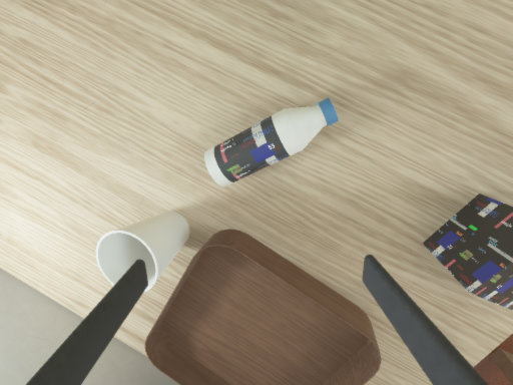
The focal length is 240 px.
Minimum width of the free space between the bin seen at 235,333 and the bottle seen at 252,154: 0.076 metres
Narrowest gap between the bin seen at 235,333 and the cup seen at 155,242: 0.024 metres
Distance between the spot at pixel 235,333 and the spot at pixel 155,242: 0.244 metres
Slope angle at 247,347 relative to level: 0 deg
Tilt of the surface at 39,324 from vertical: 0 deg
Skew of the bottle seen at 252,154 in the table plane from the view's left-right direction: 27 deg
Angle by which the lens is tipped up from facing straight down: 20 deg
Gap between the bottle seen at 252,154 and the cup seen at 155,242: 0.100 metres
